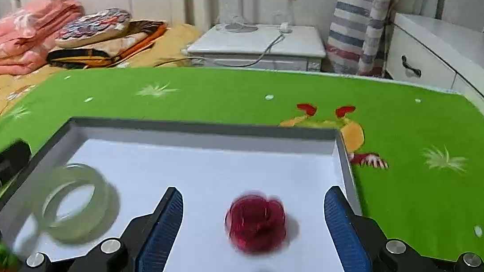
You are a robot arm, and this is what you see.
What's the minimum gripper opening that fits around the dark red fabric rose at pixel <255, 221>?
about 40 mm
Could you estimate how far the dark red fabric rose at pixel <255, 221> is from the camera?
about 173 mm
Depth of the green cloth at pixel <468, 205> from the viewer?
about 194 mm
